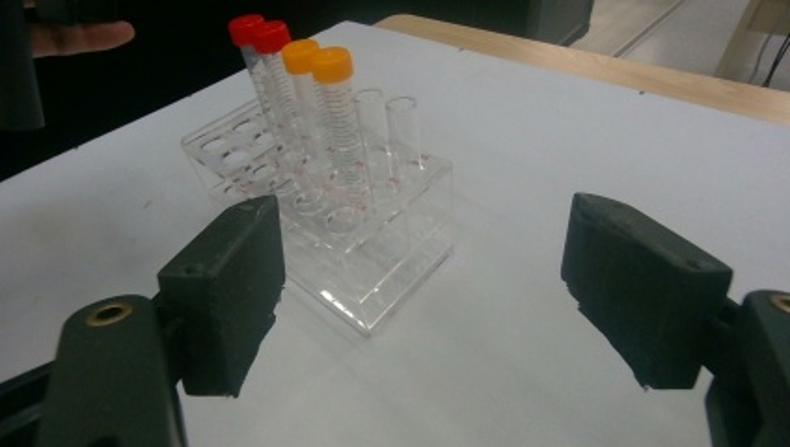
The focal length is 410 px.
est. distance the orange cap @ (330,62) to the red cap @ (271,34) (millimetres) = 48
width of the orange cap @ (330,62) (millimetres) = 19
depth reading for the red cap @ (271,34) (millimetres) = 219
